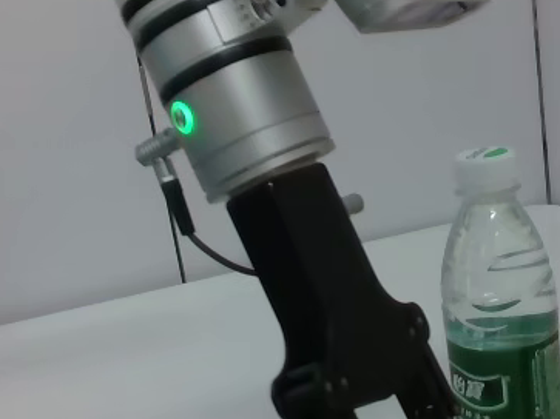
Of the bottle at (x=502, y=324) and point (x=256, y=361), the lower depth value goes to the bottle at (x=502, y=324).
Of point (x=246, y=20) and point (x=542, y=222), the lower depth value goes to point (x=246, y=20).
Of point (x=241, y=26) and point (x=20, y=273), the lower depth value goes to point (x=241, y=26).
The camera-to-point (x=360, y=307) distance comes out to 0.38 meters.
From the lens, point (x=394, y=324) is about 0.38 meters away.
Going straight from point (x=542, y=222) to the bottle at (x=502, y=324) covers 0.49 meters.
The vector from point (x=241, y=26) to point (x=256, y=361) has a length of 0.39 meters.
